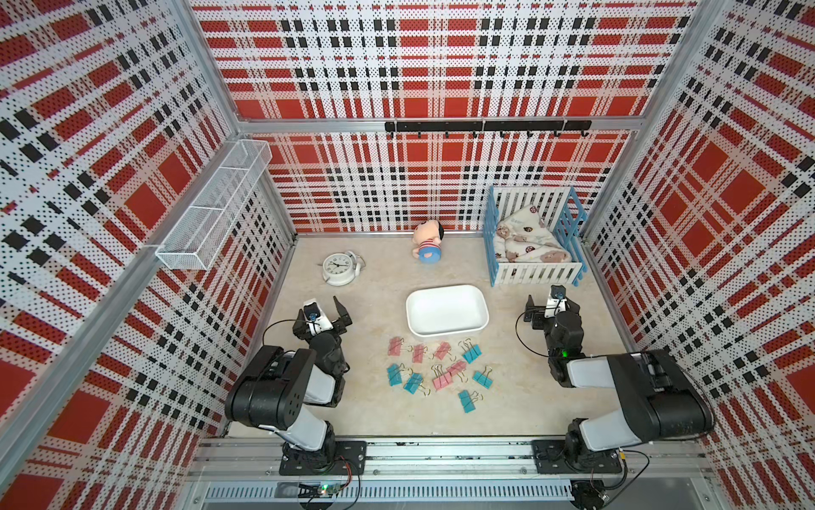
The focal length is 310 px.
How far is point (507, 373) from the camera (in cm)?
88.6
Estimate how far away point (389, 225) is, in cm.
128.4
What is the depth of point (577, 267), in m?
1.020
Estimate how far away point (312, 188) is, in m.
1.130
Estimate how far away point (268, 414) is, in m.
0.448
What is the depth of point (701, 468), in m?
0.740
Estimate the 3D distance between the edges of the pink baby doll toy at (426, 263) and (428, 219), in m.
0.167
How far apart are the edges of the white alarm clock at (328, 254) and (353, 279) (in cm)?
12.6
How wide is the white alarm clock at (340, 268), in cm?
14.3
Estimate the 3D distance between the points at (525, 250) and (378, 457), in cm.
77.6
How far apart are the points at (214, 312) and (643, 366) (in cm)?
98.5
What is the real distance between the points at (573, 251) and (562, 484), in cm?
69.0
